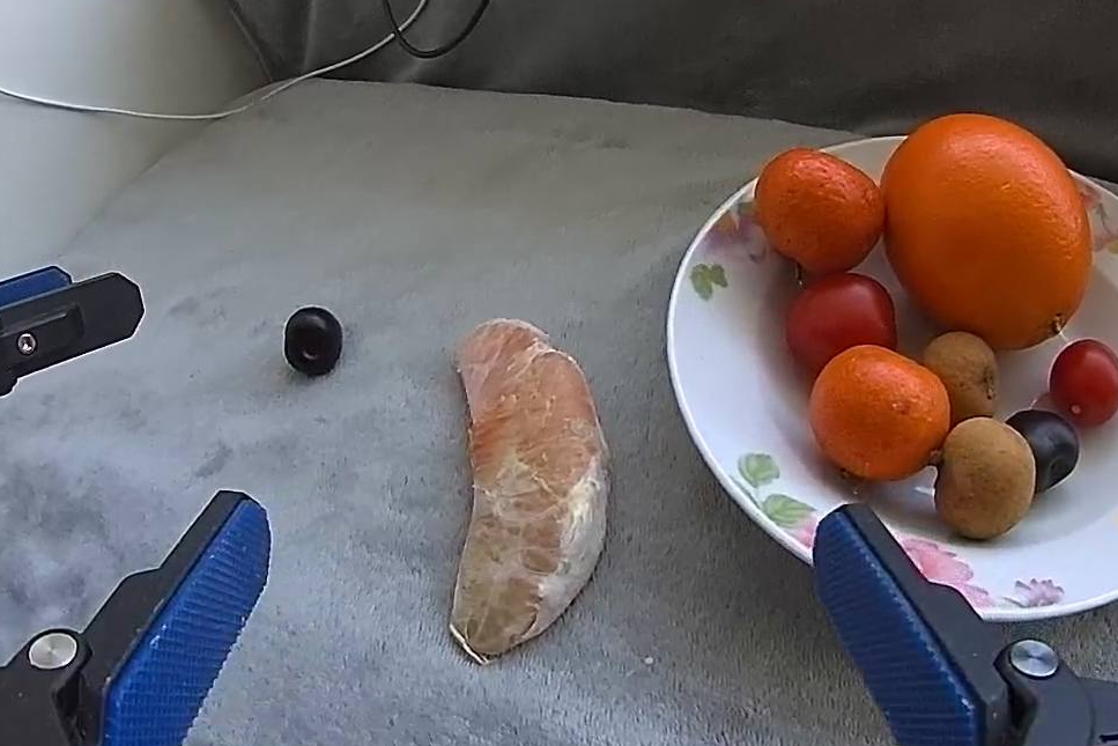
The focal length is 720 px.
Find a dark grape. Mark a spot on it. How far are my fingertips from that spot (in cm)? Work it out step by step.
Where the fingertips would meet: at (538, 505), depth: about 12.9 cm
Dark grape: at (313, 340), depth: about 24.8 cm
Ahead = object depth - fingertip depth = 24.8 - 12.9 = 11.9 cm
Right of the fingertips: about -8.0 cm
Down from the fingertips: about -2.5 cm
Straight-line distance = sqrt(ahead^2 + right^2 + down^2) = sqrt(11.9^2 + (-8.0)^2 + (-2.5)^2) = 14.6 cm
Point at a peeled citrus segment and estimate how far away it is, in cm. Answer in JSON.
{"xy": [532, 487], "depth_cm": 17.5}
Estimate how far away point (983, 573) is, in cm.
12.8
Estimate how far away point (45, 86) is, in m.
0.350
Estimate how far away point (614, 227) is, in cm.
27.4
